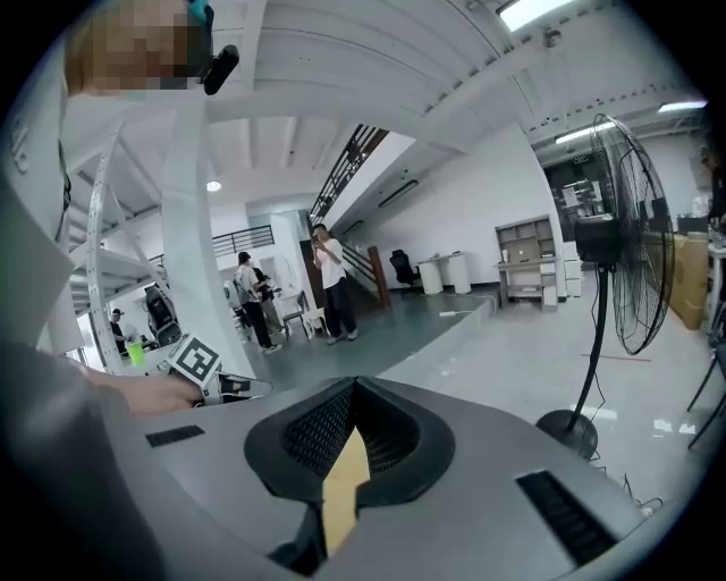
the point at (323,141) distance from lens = 4.5 metres
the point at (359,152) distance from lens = 3.0 metres
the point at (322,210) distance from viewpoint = 5.3 metres
